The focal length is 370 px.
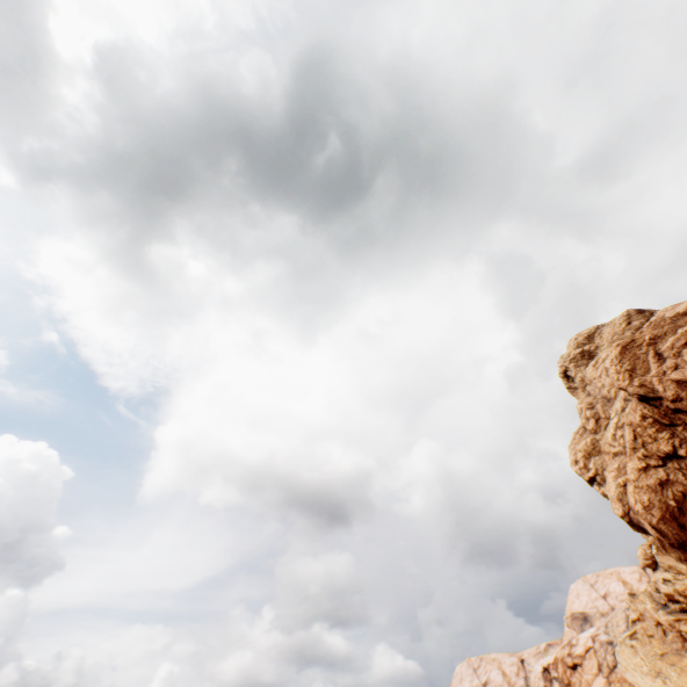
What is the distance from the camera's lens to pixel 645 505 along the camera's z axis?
1768cm

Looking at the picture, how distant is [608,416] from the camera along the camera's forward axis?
73.7 feet

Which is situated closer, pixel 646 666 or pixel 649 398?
pixel 649 398

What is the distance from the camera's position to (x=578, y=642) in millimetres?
72547

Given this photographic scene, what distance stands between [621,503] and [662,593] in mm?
46269

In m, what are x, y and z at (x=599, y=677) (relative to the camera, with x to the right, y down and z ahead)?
(47.79, 61.73, 66.35)

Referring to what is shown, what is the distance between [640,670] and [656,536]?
60466 mm

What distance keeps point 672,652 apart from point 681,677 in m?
2.60

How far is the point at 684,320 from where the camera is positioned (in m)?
17.9

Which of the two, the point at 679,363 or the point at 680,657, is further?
the point at 680,657

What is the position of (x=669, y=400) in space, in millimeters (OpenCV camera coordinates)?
(15673, 2774, 17133)

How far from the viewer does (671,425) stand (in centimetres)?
1730

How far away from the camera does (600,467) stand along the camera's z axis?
22194 mm

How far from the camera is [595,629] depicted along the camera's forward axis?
73288mm

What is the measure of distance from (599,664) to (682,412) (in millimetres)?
83596

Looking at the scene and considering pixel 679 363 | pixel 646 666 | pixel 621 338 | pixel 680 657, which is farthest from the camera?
pixel 646 666

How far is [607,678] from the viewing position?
65.1 m

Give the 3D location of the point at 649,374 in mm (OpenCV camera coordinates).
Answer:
(15382, 1567, 17935)

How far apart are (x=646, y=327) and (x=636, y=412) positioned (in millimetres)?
4521

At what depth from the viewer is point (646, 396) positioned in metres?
17.9

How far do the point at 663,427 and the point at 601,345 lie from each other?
1534cm

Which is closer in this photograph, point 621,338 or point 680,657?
point 621,338

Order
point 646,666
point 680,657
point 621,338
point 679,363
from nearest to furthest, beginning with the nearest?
point 679,363 < point 621,338 < point 680,657 < point 646,666
